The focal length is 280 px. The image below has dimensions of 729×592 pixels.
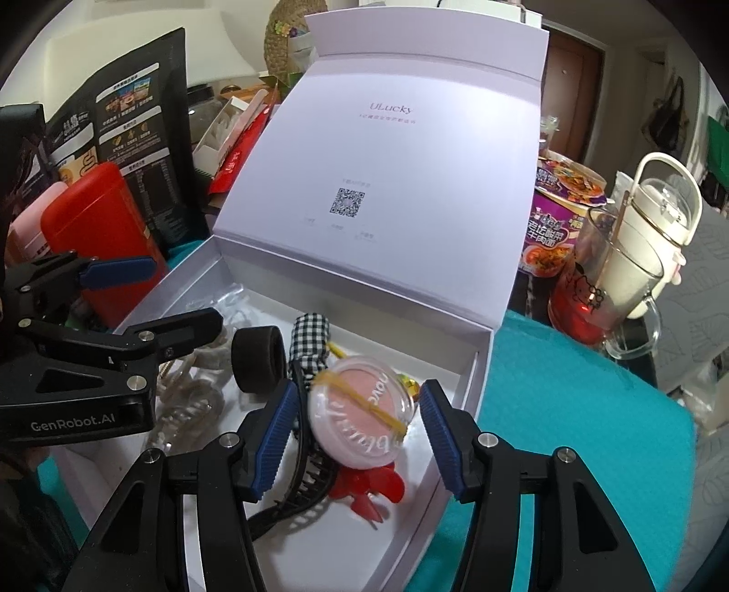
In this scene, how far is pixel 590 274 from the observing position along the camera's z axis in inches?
6.25

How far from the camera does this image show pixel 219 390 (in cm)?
16.3

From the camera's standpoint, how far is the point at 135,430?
6.4 centimetres

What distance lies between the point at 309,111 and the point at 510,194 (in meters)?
0.173

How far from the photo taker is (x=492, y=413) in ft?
0.536

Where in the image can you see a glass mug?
[606, 291]

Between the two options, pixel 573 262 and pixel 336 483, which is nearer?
pixel 336 483

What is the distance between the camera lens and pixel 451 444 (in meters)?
0.075

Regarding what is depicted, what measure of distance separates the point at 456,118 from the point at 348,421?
20.2 cm

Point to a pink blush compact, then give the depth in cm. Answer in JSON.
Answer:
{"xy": [359, 405], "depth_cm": 11.5}

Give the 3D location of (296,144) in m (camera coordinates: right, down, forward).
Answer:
(-0.049, -0.130, 0.189)

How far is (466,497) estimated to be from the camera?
0.200 ft

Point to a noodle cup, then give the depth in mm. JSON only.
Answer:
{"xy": [560, 218], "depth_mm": 198}

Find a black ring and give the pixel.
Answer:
[257, 359]

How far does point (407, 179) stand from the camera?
6.33 inches

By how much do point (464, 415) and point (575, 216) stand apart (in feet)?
0.741

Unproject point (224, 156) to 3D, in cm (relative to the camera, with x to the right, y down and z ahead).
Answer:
(-13.2, -15.2, 22.4)

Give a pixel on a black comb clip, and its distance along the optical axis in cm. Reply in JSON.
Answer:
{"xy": [305, 482], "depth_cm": 11.9}

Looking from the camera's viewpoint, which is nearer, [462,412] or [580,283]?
[462,412]

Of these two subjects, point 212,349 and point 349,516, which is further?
point 212,349

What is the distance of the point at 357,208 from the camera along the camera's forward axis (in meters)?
0.167

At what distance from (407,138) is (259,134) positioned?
14.4 centimetres

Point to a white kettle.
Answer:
[656, 200]
